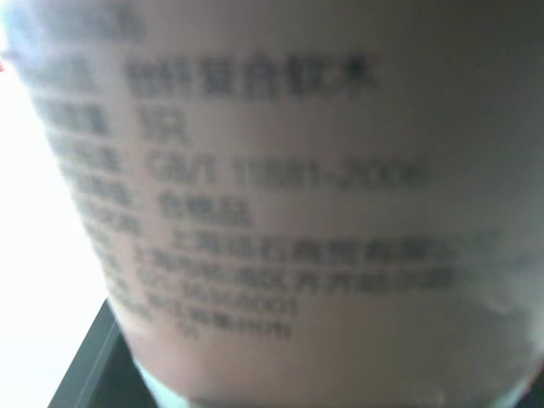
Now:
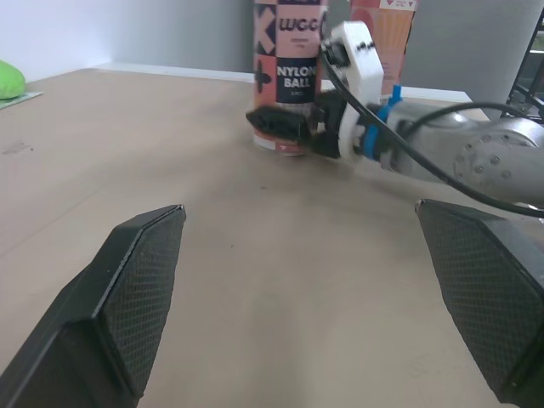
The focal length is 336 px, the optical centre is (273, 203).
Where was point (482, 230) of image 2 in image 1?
on the gripper
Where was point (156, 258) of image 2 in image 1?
on the gripper
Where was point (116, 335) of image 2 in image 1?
on the gripper
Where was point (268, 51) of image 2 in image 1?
out of view
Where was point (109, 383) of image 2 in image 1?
on the gripper
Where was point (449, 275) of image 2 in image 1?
on the gripper
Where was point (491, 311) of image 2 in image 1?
on the gripper
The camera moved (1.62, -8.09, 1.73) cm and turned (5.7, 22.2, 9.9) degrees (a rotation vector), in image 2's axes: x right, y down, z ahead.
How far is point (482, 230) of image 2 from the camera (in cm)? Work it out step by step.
In image 1: it moves with the camera, so can't triangulate
Estimated depth: about 7.1 cm
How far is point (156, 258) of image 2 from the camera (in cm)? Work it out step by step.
In image 1: it moves with the camera, so can't triangulate
Estimated depth: about 7.8 cm
